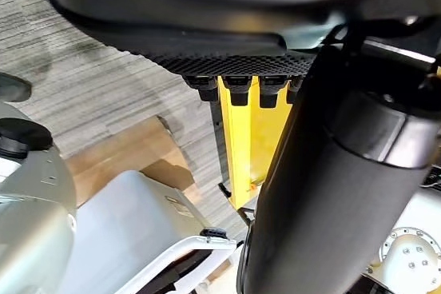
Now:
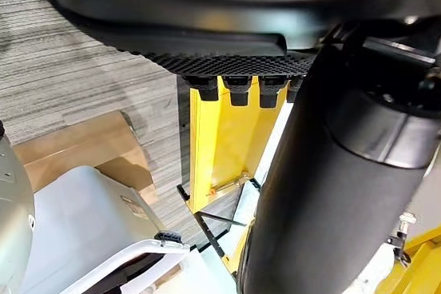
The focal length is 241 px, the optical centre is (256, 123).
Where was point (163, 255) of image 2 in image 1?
[211, 251]
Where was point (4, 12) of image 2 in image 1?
[42, 35]
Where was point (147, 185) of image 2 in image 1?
[189, 185]
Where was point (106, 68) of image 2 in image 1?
[139, 76]
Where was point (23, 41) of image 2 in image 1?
[62, 60]
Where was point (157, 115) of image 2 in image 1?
[192, 116]
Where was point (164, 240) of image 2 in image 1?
[209, 236]
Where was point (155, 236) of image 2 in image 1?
[200, 233]
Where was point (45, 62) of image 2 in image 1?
[84, 77]
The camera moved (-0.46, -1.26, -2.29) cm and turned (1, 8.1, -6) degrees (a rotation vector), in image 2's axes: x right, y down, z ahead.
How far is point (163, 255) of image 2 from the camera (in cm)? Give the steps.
In image 1: (211, 251)
Lens distortion: small
Corrected for the turn = (211, 251) rotated by (-1, -8.1, 6) degrees = (160, 254)
Disparity in x = 160 − 163 = -3 px, too small to triangulate
Estimated depth ≈ 89.1 cm
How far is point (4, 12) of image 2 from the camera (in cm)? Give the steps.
In image 1: (42, 35)
Lens distortion: too large to triangulate
Estimated depth ≈ 49.9 cm
